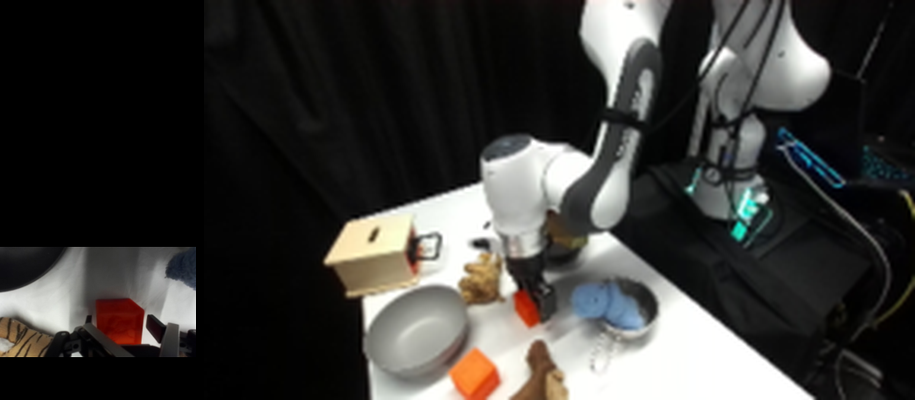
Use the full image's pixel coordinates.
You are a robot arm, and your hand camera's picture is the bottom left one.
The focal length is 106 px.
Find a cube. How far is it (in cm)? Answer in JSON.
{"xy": [120, 320], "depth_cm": 12.6}
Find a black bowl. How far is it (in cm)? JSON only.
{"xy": [24, 265], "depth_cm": 13.6}
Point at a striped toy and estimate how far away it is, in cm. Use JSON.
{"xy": [22, 335], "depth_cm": 14.7}
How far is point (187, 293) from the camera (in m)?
0.173
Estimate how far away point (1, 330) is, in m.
0.135
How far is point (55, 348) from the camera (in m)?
0.081
